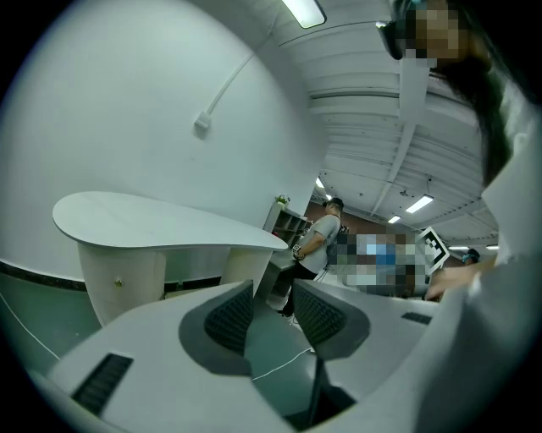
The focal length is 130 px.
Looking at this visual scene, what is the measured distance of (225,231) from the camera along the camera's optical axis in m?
0.628

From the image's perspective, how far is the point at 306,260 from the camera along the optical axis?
1285 millimetres

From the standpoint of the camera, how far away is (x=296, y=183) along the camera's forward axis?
63.52 inches

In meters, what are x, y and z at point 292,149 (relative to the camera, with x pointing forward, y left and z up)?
(1.343, -0.239, 0.770)

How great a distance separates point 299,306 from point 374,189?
3.490m

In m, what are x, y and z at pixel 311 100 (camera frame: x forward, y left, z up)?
(1.283, -0.517, 1.526)

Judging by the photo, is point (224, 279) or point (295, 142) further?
point (295, 142)

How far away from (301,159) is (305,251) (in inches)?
44.26

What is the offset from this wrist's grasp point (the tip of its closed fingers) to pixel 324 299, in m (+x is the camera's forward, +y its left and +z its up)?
(-0.045, -0.024, 0.004)

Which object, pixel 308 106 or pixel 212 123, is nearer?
pixel 212 123

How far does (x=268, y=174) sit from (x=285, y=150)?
1.160 feet

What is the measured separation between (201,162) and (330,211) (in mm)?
1351

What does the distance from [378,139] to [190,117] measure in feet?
7.211

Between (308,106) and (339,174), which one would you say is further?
(339,174)

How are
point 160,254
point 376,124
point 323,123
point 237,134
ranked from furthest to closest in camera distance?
1. point 323,123
2. point 376,124
3. point 237,134
4. point 160,254

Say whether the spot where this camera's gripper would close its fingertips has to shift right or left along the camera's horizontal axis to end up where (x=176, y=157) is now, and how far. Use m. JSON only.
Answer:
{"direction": "left", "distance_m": 0.589}

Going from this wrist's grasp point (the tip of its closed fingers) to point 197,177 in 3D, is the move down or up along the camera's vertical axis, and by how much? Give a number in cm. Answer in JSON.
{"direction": "up", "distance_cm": 32.3}

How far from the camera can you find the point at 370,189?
261.7cm

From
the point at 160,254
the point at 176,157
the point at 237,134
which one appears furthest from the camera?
the point at 237,134

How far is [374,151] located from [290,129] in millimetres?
1472

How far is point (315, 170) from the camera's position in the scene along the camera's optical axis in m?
1.854

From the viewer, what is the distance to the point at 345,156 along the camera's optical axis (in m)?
2.103

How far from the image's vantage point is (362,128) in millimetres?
1333

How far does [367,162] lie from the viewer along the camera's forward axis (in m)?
1.890

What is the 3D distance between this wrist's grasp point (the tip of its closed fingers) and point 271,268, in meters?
1.265

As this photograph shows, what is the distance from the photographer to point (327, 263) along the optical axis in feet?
4.374

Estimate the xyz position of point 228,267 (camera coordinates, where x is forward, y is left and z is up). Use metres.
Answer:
(0.792, 0.287, -0.339)
